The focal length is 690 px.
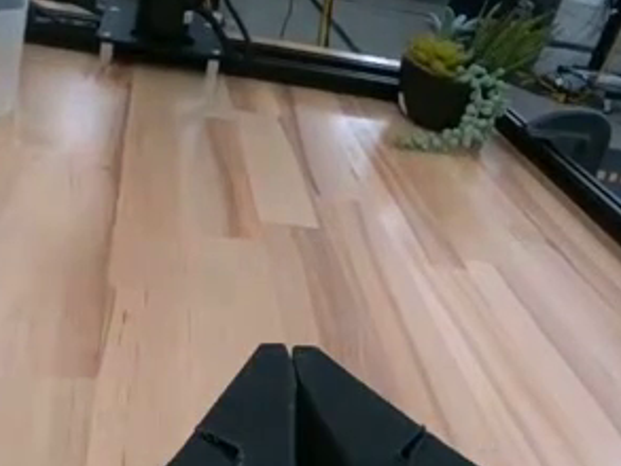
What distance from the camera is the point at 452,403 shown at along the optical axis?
34.5cm

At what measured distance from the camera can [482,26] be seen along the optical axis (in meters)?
0.731

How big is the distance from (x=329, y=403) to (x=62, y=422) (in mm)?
208

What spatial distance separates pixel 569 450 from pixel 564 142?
460mm

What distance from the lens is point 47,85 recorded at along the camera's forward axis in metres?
0.574

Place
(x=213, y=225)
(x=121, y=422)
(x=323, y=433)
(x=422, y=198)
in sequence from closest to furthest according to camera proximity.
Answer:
1. (x=323, y=433)
2. (x=121, y=422)
3. (x=213, y=225)
4. (x=422, y=198)

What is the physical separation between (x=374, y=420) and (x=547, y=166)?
2.195 ft

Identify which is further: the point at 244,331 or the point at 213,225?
the point at 213,225

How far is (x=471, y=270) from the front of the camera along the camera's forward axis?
0.481 m

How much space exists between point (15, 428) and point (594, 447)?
0.886ft

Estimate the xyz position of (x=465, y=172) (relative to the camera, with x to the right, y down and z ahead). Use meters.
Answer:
(0.138, -0.054, 0.648)

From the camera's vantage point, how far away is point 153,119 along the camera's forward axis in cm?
56.4

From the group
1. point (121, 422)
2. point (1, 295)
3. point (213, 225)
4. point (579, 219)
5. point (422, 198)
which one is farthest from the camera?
point (579, 219)

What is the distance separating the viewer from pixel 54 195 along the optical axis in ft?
1.368

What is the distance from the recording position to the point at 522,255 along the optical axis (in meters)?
0.524

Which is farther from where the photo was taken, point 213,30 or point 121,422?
point 213,30

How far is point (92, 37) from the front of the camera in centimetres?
67.6

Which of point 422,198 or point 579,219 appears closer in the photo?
point 422,198

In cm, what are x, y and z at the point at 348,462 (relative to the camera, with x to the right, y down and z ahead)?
(0.4, 2.4, 7.1)

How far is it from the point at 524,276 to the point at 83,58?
0.452m

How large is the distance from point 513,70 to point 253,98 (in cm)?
26.3

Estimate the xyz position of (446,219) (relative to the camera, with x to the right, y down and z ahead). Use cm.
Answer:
(10.2, -1.0, 54.5)

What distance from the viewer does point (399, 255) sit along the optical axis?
1.543 feet
